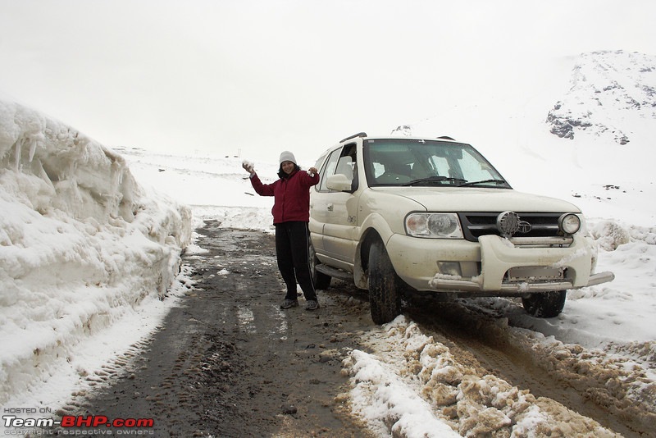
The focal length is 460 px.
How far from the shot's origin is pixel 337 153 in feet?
19.6

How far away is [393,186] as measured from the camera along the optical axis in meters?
4.62

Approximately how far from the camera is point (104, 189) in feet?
15.4

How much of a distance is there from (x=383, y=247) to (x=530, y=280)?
1.24m

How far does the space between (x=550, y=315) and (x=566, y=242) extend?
0.93 metres

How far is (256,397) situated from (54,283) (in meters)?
1.70

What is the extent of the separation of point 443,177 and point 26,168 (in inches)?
147

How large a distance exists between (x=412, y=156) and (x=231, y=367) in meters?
2.93

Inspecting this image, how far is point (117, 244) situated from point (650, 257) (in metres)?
6.44

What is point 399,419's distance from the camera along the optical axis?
2.47 metres

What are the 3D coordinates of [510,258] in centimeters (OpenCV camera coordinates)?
(138, 30, 344)

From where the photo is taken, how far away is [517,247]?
353 cm

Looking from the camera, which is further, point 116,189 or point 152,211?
point 152,211

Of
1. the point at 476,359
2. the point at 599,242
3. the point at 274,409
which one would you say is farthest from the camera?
the point at 599,242

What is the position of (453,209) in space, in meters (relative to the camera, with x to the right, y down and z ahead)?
(1.00, -0.08, 3.64)

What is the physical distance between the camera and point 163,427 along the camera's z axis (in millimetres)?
2502

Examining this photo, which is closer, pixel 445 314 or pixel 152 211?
pixel 445 314

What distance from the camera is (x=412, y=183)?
4559 millimetres

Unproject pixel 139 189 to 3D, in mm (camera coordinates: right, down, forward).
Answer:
(-2504, -387, 6074)

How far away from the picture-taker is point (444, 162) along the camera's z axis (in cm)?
503

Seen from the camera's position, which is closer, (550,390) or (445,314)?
(550,390)

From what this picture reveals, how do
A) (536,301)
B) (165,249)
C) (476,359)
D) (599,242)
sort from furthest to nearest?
(599,242) > (165,249) > (536,301) > (476,359)

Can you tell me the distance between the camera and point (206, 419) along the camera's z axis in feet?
8.59
